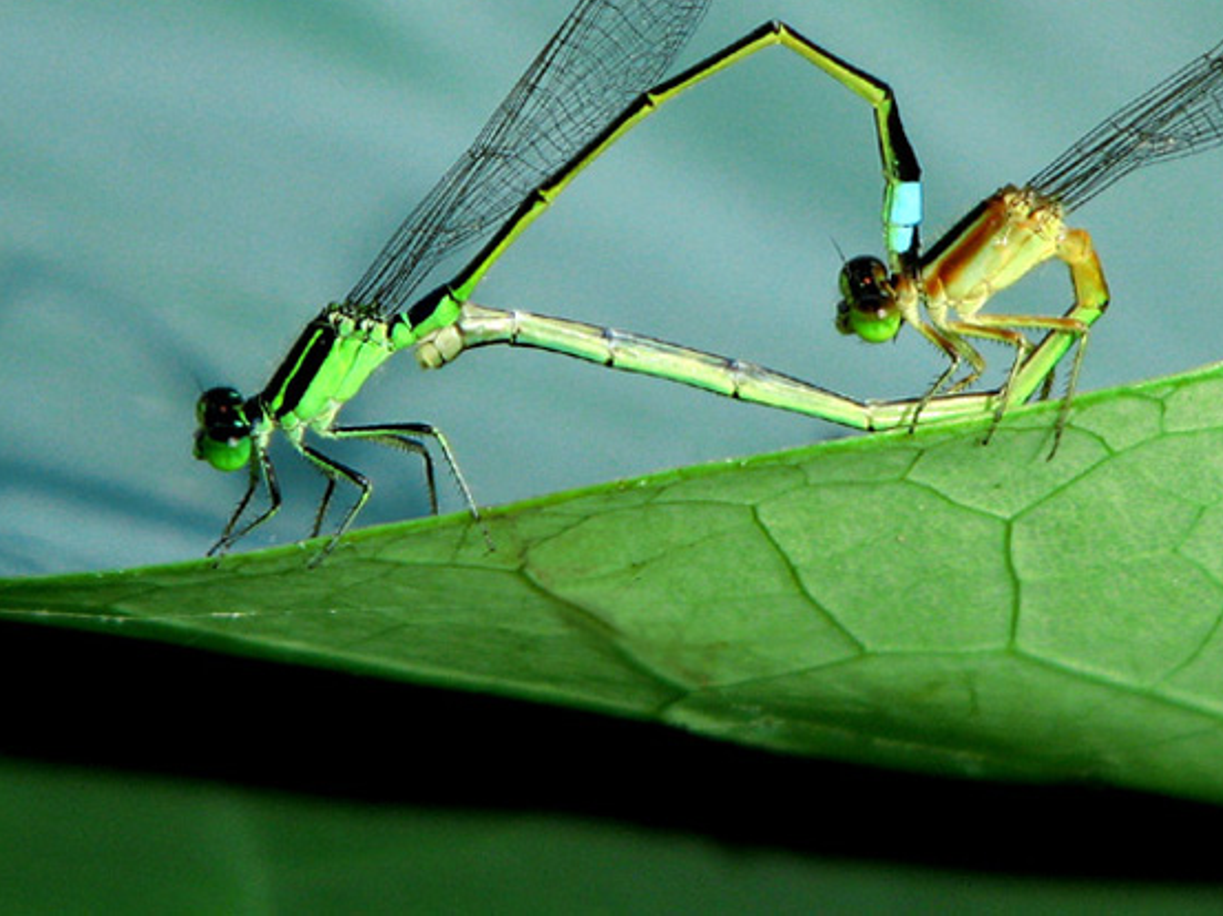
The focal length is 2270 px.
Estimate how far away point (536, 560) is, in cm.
3.9
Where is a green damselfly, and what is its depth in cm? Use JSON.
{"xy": [507, 200], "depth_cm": 6.6}
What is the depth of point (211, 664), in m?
0.043
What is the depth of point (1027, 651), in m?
0.039
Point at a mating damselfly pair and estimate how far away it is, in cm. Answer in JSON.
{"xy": [870, 286], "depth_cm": 6.1}
